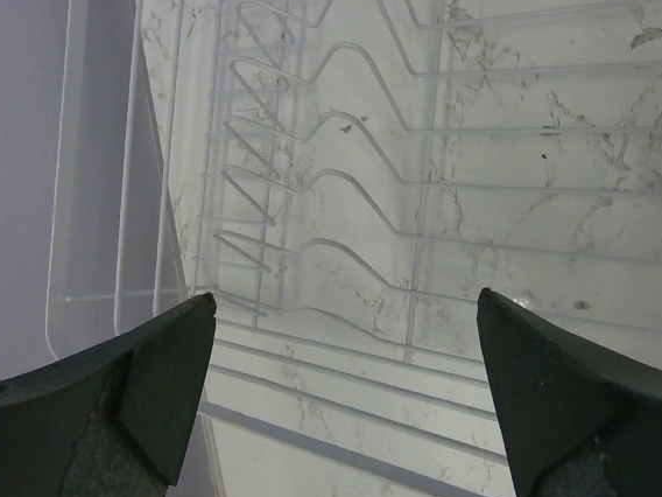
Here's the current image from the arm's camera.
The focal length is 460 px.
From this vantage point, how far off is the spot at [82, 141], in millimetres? 398mm.
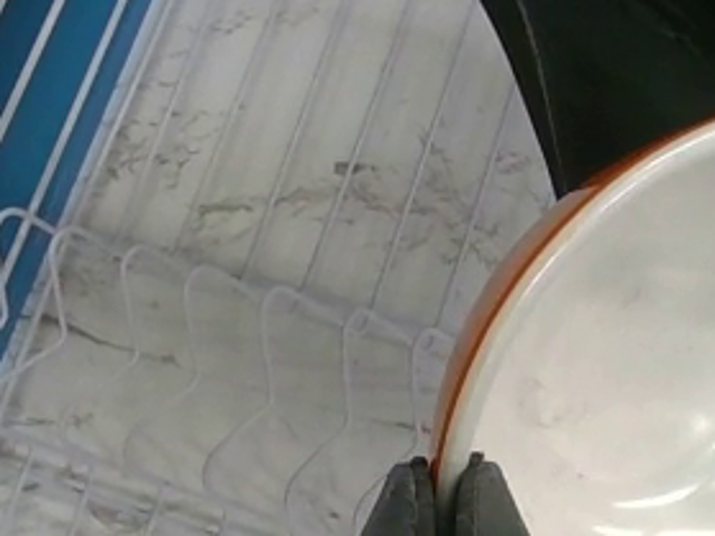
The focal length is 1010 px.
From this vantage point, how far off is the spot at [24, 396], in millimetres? 466mm.
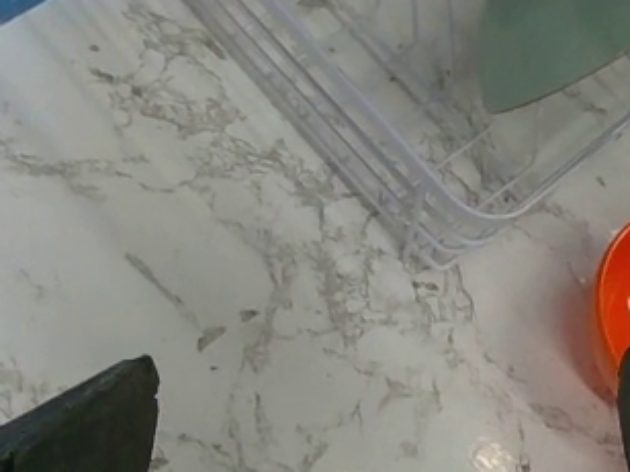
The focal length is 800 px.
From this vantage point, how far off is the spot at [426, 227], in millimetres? 409mm.
